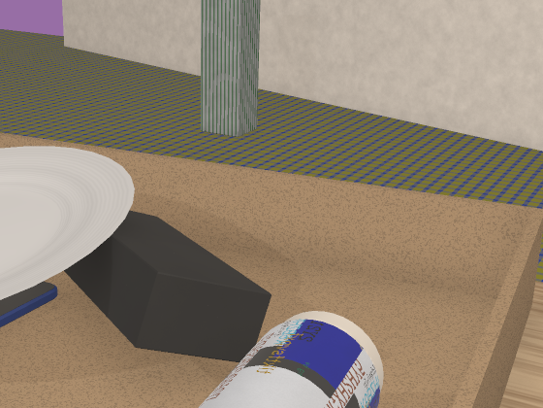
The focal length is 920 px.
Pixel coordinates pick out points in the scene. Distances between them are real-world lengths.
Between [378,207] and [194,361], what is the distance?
0.203 m

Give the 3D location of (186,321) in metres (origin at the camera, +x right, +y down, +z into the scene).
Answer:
(-0.049, 0.067, 0.527)

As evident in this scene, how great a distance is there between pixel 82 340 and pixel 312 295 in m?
0.176

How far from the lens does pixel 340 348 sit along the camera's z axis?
1.503ft

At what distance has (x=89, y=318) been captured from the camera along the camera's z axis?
2.078 feet

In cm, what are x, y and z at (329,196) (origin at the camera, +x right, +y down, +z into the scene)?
(4.5, -0.6, 71.3)

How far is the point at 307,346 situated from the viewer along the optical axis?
44.9 cm

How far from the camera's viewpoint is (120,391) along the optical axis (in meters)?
0.542

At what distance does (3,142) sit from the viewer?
2.673ft

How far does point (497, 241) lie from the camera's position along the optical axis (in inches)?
26.53

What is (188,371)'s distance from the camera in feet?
1.859

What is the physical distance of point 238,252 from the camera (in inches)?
29.83

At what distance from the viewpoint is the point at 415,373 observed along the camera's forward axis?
574mm

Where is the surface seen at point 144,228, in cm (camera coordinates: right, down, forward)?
(-8.8, 1.7, 63.7)
